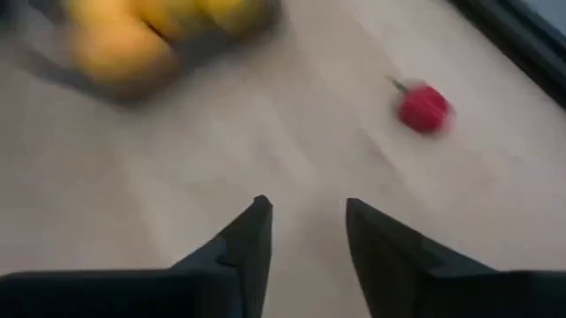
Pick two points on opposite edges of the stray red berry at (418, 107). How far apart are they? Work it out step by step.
Real span ≈ 3.4 cm
Endpoints: (398, 104), (449, 112)
Span in pixels = √((449 - 398)² + (112 - 104)²) = 52 px
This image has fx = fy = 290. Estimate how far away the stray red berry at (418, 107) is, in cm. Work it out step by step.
Depth = focal length × real span / span in pixels = 290 × 3.4 / 52 = 19.0 cm
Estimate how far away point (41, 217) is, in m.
0.262
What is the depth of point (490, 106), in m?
0.202
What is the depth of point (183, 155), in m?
0.246
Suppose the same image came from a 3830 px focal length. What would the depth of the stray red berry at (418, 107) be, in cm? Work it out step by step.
Depth = focal length × real span / span in pixels = 3830 × 3.4 / 52 = 250.4 cm
